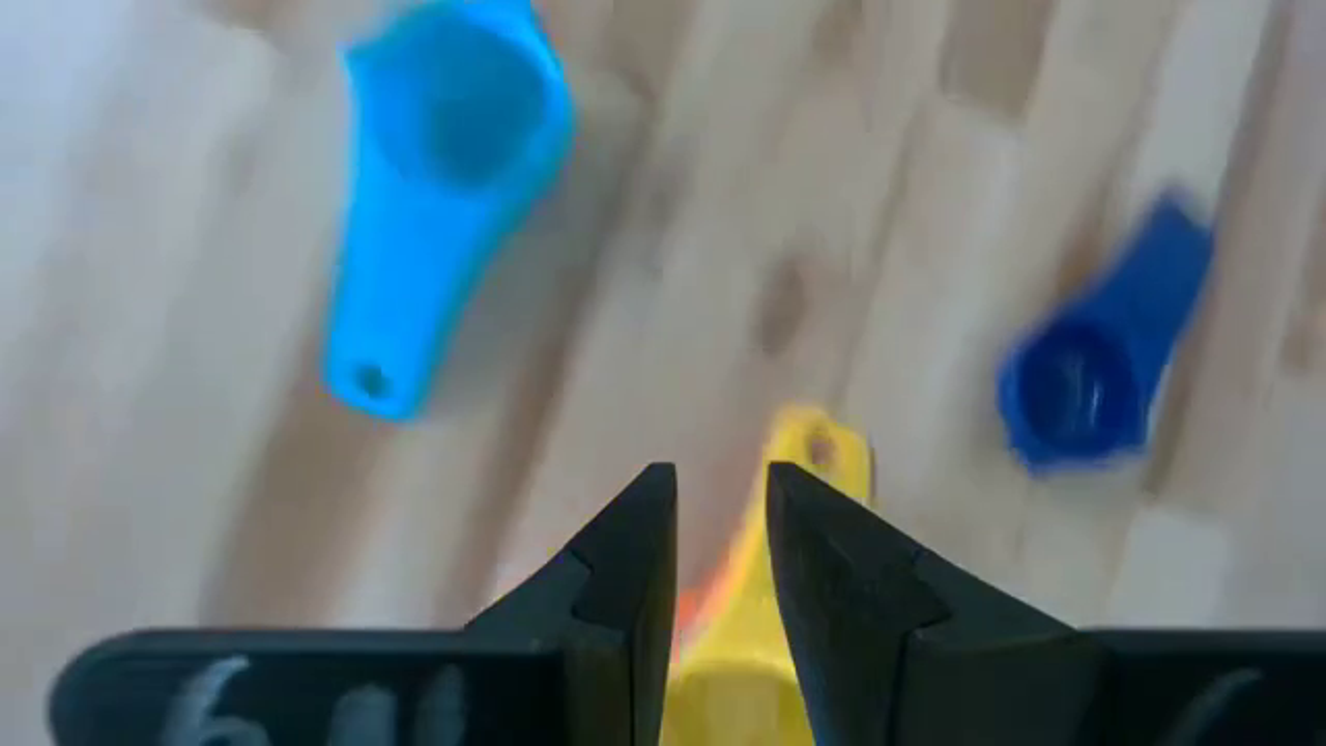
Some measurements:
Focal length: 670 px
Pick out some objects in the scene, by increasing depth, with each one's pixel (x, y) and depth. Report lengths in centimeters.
light blue measuring spoon: [465, 110], 21.2 cm
dark blue measuring spoon: [1078, 390], 24.1 cm

